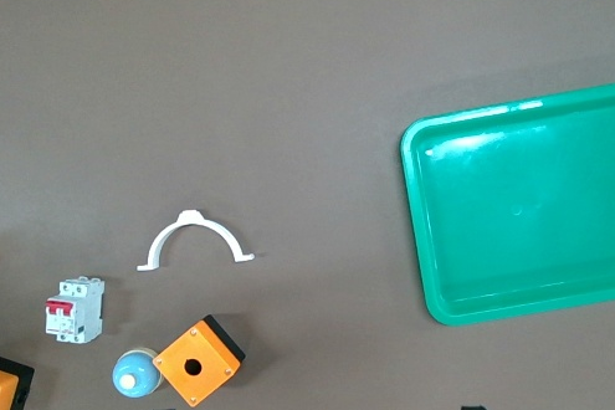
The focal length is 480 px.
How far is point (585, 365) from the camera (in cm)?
63.9
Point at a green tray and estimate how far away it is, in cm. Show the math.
Location: (547, 215)
Edge pixels: (531, 98), (565, 306)
Size in the image = sqrt((565 - 531)^2 + (306 - 98)^2) = 211 px
Actual size: about 26.3 cm
Depth = focal length * actual size / size in the image = 480 * 26.3 / 211 = 59.8 cm
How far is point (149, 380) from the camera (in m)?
0.623
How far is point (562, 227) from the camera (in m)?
0.622
